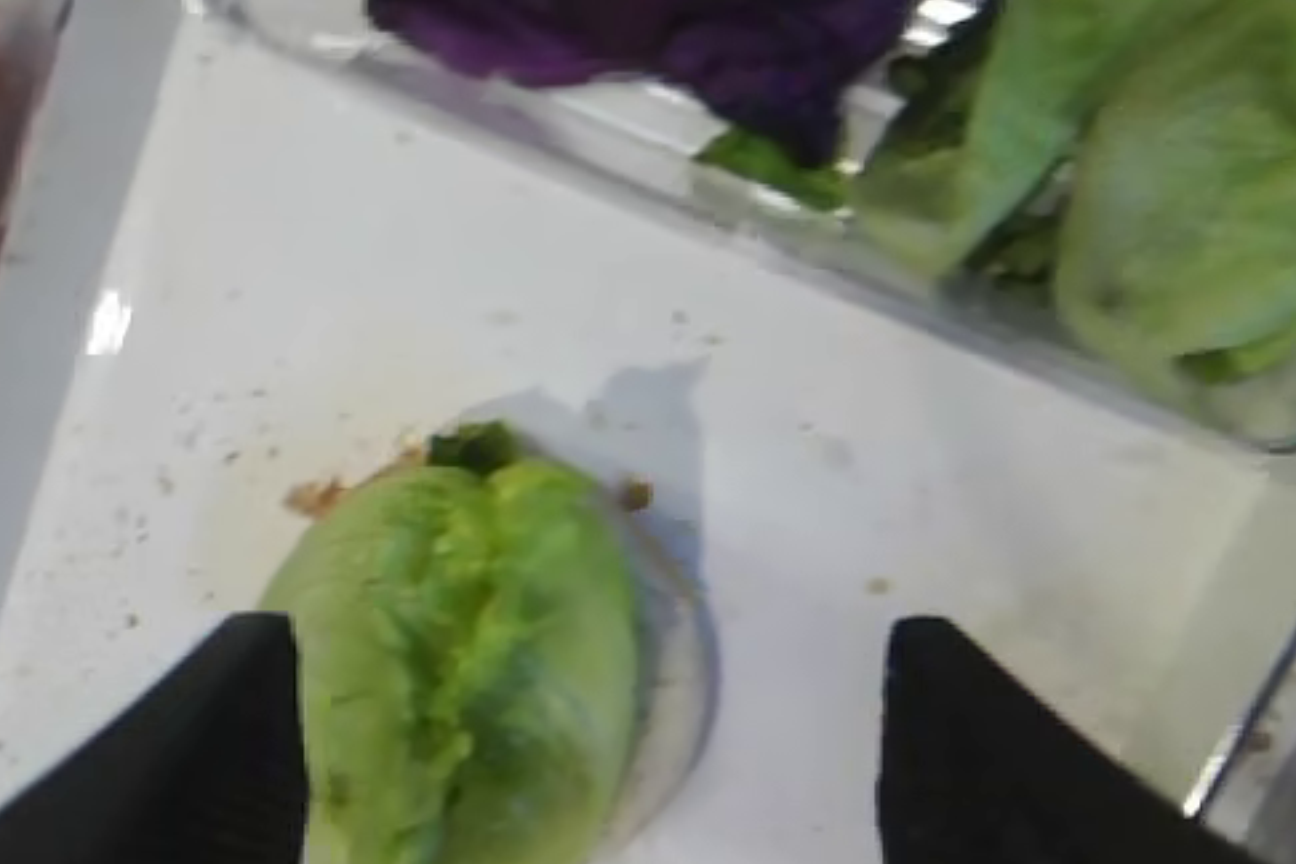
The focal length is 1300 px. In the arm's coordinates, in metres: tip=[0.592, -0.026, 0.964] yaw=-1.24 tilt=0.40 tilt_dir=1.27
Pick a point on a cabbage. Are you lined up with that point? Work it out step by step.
Cabbage: pixel (460, 604)
Spot straight below the gripper: (824, 431)
Offset right in the image ≈ -0.058 m
Offset up in the image ≈ -0.029 m
Image right, in the arm's axes = (cos(yaw), sin(yaw)) = (cos(-1.24), sin(-1.24)) = (0.325, -0.946)
Image up, in the arm's axes = (-sin(yaw), cos(yaw)) = (0.946, 0.325)
Move = offset right · image right + offset up · image up = -0.058 · (0.325, -0.946) + (-0.029) · (0.946, 0.325) = (-0.046, 0.045) m
New position = tip + move = (0.592, -0.026) + (-0.046, 0.045) = (0.546, 0.019) m
Length of the move = √((-0.046)² + 0.045²) = 0.064 m
Lined up (within 0.02 m)? 0.064 ≥ 0.02, so no
